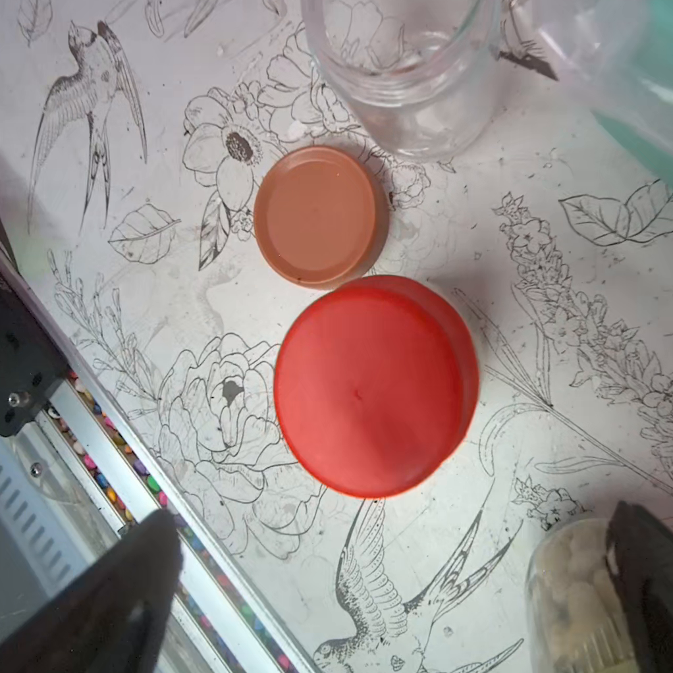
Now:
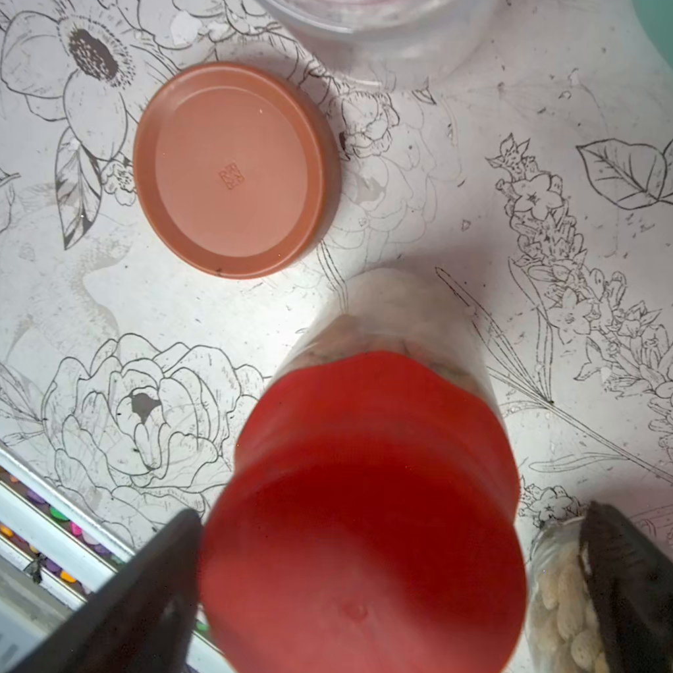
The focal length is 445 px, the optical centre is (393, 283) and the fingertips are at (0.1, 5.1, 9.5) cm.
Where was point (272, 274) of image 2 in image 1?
[334, 285]
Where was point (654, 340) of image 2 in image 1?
[636, 353]
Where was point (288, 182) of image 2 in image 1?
[351, 220]
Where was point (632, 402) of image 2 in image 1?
[622, 409]
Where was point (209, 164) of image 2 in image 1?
[301, 208]
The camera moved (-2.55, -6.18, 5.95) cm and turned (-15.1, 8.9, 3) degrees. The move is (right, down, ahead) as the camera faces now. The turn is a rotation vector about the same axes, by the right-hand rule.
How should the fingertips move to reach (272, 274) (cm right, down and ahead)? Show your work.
Same point in image 1: (334, 285)
Lens distortion: small
Without the rotation = (334, 285) rotated by (15.1, -8.9, -3) degrees = (255, 168)
Shift in y = 168 - 274 = -106 px
Pixels from centre = 168 - 283 = -115 px
Depth = (focal length · move down - pixels from centre · move ahead) / shift = (445 · (-6.18) - (-115) · 5.95) / (-106) = (-2750.1 - (-684.25)) / (-106) = -2065.85 / (-106) = 19.5 cm
Right of the camera = (x - centre x) · depth / focal length = (272 - 393) · 19.5 / 445 = -5.3 cm
Down from the camera = (y - centre y) · depth / focal length = (274 - 283) · 19.5 / 445 = -0.4 cm
From the fingertips = (right, down, depth) - fingertips = (-5.3, -0.4, 19.5) - (0.1, 5.1, 9.5) = (-5.4, -5.5, 10.0) cm
Between the fingers? no
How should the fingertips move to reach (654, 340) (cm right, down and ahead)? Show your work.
Same point in image 1: (636, 353)
Lens distortion: small
Without the rotation = (636, 353) rotated by (15.1, -8.9, -3) degrees = (552, 224)
Shift in y = 224 - 340 = -116 px
Pixels from centre = 224 - 283 = -59 px
Depth = (focal length · move down - pixels from centre · move ahead) / shift = (445 · (-6.18) - (-59) · 5.95) / (-116) = (-2750.1 - (-351.05)) / (-116) = -2399.05 / (-116) = 20.7 cm
Right of the camera ≈ 12.2 cm
Down from the camera ≈ 2.5 cm
From the fingertips = (right, down, depth) - fingertips = (12.2, 2.5, 20.7) - (0.1, 5.1, 9.5) = (12.1, -2.6, 11.2) cm
Between the fingers? no
